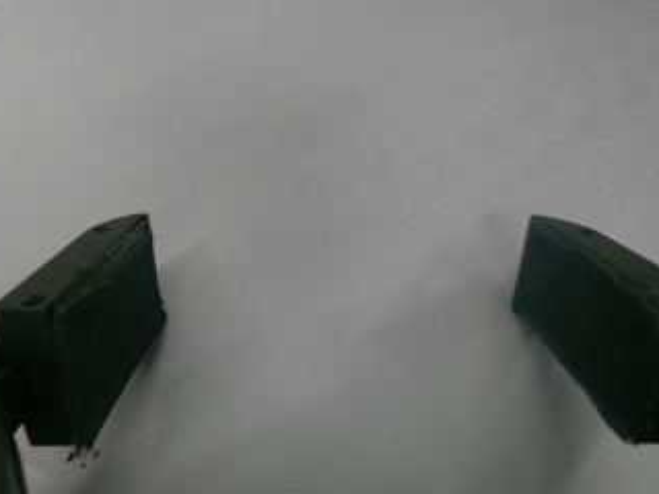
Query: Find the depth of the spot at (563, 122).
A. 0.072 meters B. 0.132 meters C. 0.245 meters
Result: B
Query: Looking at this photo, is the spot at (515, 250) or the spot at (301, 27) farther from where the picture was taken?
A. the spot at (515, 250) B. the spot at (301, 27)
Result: B
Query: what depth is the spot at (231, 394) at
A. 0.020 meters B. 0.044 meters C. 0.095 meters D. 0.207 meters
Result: C
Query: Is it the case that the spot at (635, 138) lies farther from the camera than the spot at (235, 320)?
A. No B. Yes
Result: B
